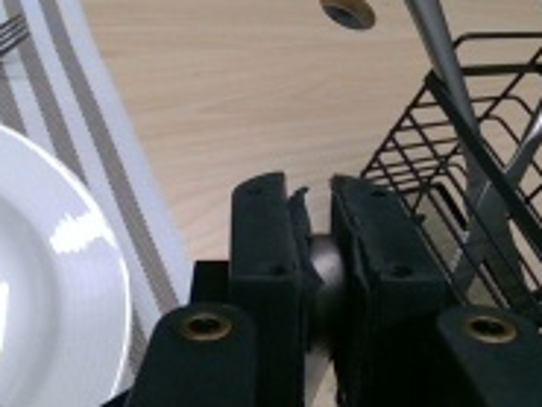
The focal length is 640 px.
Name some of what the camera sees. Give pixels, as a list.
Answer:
- metal knife handle (317, 273)

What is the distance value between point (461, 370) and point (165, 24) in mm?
411

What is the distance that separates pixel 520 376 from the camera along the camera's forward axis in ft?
0.211

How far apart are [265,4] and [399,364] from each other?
0.445 meters

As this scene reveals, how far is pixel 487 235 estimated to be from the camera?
29.8cm

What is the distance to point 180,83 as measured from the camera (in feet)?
1.355

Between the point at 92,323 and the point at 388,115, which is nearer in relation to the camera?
the point at 92,323

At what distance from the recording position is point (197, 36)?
444 mm

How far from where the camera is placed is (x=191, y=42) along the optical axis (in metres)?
0.438

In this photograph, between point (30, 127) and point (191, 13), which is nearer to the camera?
point (30, 127)

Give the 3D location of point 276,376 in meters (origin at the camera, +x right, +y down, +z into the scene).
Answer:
(0.001, 0.022, 0.081)

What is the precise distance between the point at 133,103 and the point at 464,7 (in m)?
0.347

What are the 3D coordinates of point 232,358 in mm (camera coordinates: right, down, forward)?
(-4, 16, 66)

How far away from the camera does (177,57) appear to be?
1.397 ft

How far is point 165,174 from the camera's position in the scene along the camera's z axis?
36.7 centimetres

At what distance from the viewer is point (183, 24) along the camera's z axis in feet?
1.463

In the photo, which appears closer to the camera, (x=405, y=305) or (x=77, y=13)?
(x=405, y=305)

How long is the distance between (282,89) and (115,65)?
4.48 inches
